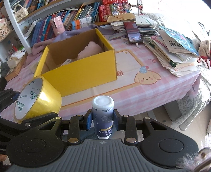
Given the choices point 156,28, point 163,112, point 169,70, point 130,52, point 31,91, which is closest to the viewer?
point 31,91

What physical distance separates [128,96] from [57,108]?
0.21 m

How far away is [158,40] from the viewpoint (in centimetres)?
36.8

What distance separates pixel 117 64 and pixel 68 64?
0.676ft

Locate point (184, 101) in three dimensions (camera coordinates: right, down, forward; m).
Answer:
(0.558, 0.089, 0.490)

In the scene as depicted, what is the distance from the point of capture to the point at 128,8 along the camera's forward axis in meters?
0.58

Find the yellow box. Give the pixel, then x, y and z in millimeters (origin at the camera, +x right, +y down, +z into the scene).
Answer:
(81,74), at (-56, -38, 270)

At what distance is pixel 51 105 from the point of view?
0.386ft

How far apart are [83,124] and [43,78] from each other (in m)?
0.09

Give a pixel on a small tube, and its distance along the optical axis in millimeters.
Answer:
(102, 115), 121 millimeters

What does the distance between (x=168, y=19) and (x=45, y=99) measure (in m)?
1.25

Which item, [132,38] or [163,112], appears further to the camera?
[163,112]

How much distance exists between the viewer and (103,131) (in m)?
0.13

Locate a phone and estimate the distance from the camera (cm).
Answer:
(133, 32), 44.7 cm

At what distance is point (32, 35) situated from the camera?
592 mm

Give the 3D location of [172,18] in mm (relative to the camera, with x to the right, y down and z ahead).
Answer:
(839, -825, 706)

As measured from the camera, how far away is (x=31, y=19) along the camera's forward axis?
591 mm

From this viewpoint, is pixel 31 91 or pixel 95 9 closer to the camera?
pixel 31 91

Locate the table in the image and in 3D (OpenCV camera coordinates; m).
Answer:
[151,92], at (0.158, 0.015, 0.284)

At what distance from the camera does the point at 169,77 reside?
301 millimetres

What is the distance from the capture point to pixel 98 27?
1.852ft
